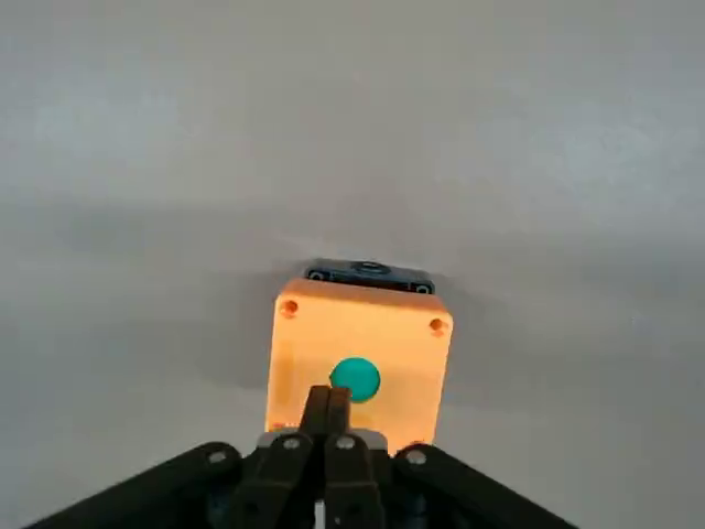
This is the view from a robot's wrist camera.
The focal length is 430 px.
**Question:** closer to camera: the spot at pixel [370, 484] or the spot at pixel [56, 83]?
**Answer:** spot at pixel [370, 484]

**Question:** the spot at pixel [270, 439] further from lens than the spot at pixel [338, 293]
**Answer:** No

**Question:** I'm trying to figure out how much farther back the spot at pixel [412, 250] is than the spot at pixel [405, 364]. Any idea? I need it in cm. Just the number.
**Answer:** 6.5

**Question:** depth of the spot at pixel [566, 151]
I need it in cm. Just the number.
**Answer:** 24.3

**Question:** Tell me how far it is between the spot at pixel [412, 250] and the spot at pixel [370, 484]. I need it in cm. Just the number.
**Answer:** 18.0

